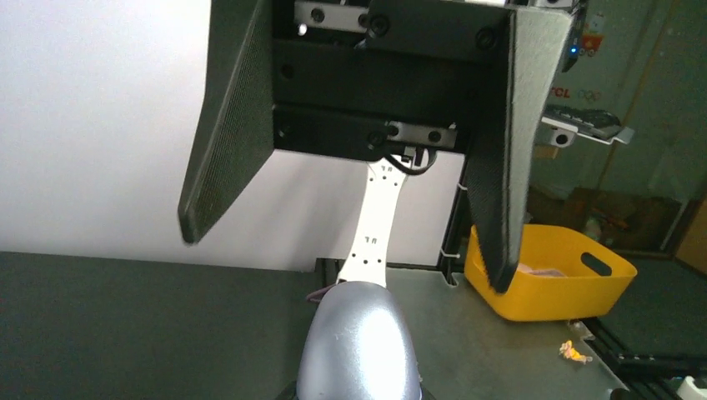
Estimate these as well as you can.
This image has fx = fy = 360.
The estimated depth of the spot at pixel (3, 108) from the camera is 0.63 m.
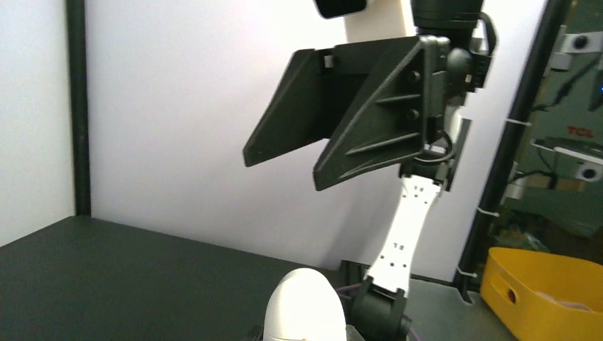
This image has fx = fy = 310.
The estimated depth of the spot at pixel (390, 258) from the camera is 0.46 m.
